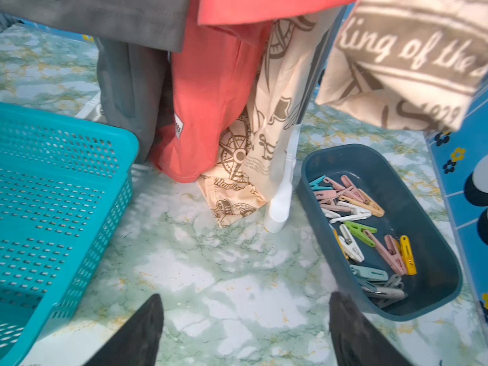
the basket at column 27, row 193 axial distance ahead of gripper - 9 inches
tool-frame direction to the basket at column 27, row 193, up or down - down
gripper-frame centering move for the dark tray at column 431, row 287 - right: 10 inches and down: 7 inches
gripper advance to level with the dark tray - 6 inches
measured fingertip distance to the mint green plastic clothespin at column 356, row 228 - 13 inches
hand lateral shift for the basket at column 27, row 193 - left: 14 inches
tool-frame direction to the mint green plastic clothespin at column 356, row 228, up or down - down
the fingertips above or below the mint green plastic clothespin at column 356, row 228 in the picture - below
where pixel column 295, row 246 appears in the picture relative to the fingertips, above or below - above
